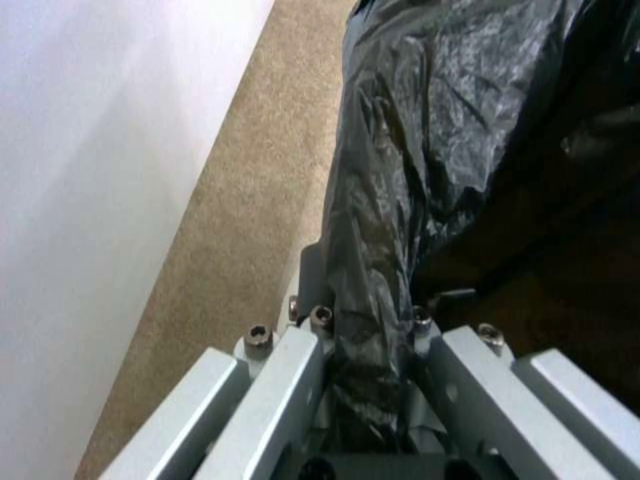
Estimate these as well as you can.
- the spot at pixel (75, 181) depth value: 18 centimeters
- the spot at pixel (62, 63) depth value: 15 centimeters
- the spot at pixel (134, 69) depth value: 21 centimeters
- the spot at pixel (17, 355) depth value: 17 centimeters
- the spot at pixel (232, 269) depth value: 41 centimeters
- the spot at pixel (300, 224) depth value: 46 centimeters
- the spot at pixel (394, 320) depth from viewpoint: 10 centimeters
